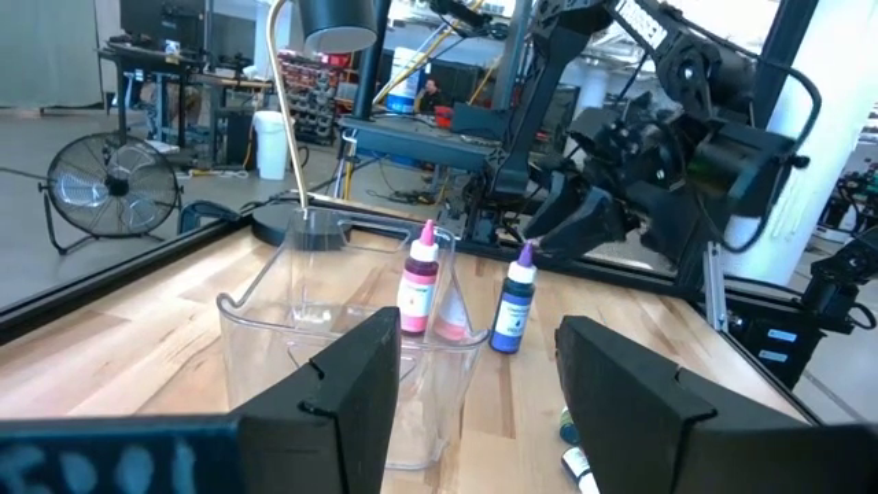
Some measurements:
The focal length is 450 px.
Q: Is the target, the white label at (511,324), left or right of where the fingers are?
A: From what I can see, right.
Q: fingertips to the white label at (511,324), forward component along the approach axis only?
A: I'd say 305 millimeters.
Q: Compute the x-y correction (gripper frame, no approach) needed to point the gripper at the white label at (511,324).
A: It's 59 millimeters right and 169 millimeters down.
